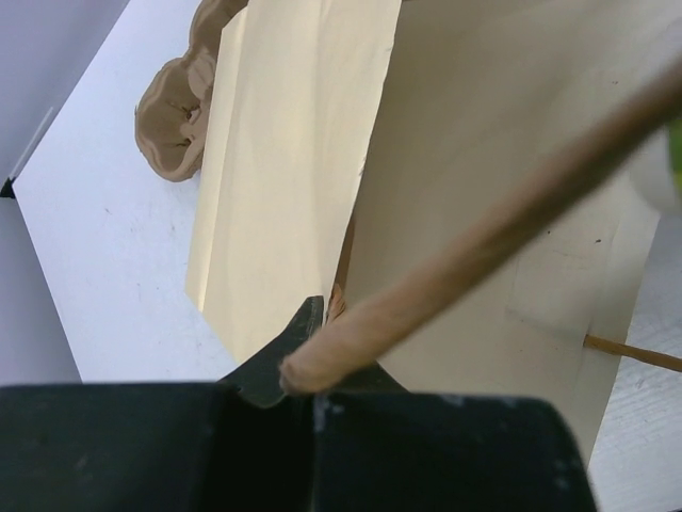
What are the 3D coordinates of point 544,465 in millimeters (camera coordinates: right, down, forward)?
(15, 15, 30)

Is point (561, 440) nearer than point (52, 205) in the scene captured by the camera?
Yes

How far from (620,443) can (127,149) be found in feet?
1.924

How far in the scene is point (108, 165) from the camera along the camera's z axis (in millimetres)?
553

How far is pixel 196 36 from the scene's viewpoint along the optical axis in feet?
1.280

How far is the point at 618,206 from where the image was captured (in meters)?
0.269

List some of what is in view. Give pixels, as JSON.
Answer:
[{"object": "handle", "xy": [481, 244]}]

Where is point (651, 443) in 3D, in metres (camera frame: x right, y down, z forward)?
(0.200, 0.117, 0.265)

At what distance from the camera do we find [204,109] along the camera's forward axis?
440 mm

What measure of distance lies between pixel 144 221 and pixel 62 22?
288 mm

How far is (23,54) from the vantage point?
1.807 ft

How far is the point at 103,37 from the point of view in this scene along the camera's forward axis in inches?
21.76

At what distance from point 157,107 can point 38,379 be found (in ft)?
1.513

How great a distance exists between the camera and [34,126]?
0.645 metres

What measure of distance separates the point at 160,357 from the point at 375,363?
0.485 metres

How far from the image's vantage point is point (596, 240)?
0.272 metres

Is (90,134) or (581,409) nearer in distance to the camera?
(581,409)

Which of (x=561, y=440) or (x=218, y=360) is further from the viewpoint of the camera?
(x=218, y=360)
